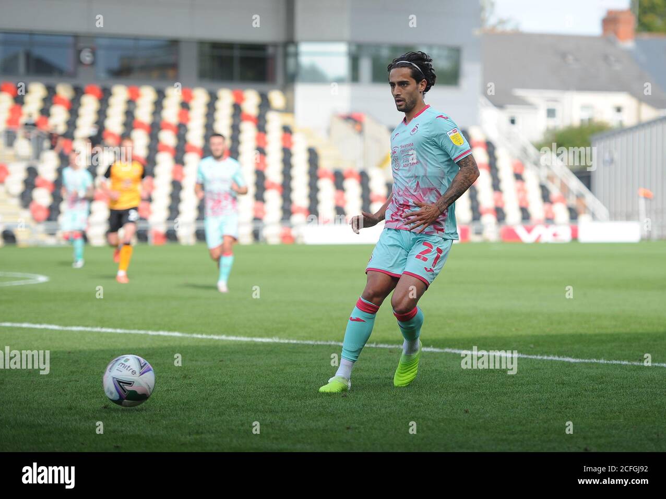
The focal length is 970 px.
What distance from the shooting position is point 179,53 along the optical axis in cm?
4039

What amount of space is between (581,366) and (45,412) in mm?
4034

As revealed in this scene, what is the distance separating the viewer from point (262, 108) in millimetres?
40225

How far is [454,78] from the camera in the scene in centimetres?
4190

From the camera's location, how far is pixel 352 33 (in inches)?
1587

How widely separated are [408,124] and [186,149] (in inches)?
1209

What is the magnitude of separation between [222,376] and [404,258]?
1.63 meters

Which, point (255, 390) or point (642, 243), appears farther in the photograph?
point (642, 243)

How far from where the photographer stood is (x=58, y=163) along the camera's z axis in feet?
111

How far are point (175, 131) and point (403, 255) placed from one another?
104ft

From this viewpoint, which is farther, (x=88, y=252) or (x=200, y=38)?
(x=200, y=38)

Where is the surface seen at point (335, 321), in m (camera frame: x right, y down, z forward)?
(0.03, 0.80, 10.84)

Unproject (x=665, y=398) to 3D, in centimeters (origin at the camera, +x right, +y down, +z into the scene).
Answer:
(209, 94, 612)

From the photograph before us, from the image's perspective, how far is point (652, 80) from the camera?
7445 centimetres

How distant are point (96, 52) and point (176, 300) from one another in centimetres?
2889

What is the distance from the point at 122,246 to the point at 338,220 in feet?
63.2

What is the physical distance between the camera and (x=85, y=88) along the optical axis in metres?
38.6

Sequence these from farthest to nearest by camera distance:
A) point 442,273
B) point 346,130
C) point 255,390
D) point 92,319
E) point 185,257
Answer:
point 346,130, point 185,257, point 442,273, point 92,319, point 255,390

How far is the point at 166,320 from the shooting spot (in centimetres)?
1081

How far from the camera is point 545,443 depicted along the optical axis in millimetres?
4857

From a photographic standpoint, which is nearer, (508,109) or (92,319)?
(92,319)

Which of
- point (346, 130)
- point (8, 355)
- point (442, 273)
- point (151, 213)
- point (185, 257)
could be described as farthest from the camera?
point (346, 130)

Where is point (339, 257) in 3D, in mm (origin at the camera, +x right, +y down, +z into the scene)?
(149, 208, 24156)
